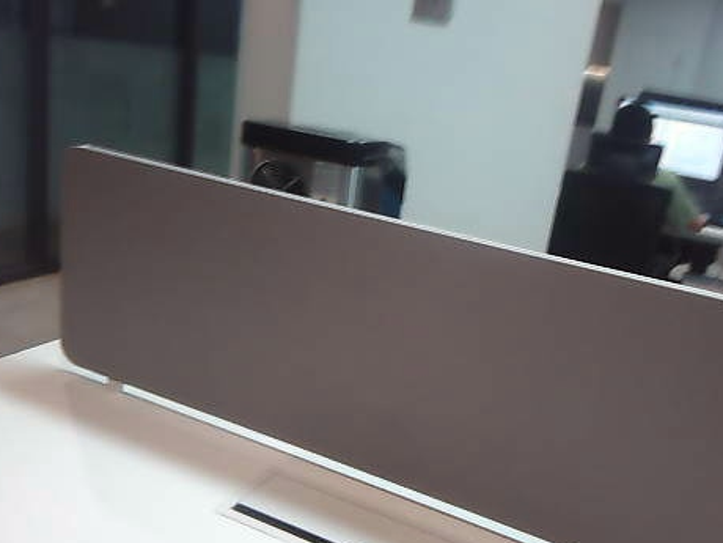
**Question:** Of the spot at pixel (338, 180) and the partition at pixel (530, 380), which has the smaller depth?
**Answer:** the partition at pixel (530, 380)

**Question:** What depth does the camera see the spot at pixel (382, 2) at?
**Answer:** 100.9 inches

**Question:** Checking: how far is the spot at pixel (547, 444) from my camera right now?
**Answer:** 30.7 inches

